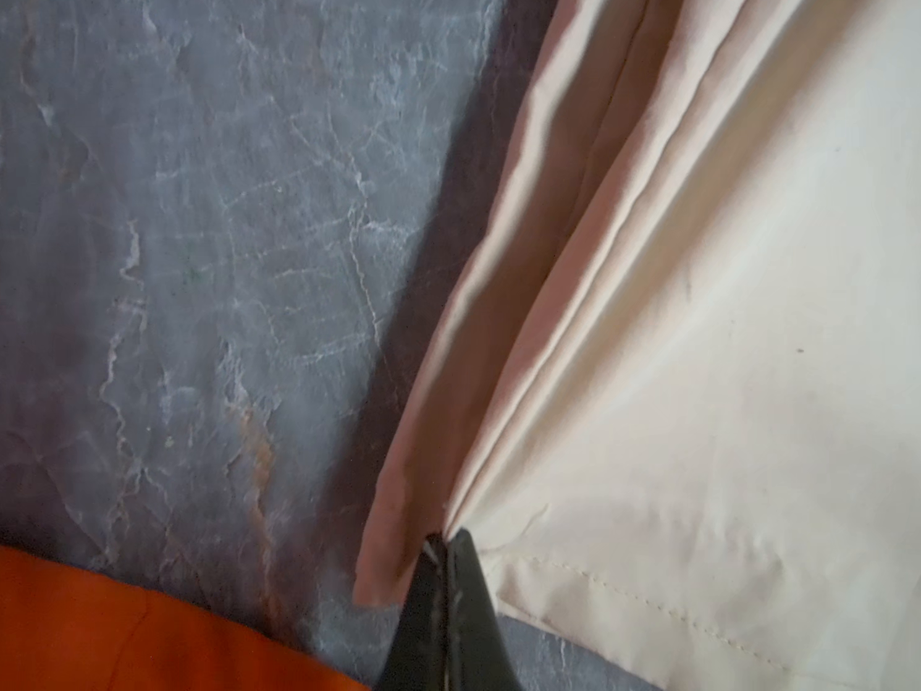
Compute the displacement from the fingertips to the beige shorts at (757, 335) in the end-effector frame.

To get to the beige shorts at (757, 335): 80 mm to the right, 37 mm up and 30 mm forward.

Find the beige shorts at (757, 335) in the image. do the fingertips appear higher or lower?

In the image, the fingertips appear lower than the beige shorts at (757, 335).

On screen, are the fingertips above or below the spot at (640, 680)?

In the 2D image, the fingertips are above the spot at (640, 680).

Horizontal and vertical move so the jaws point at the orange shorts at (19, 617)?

Translate 111 mm to the left and 27 mm down.

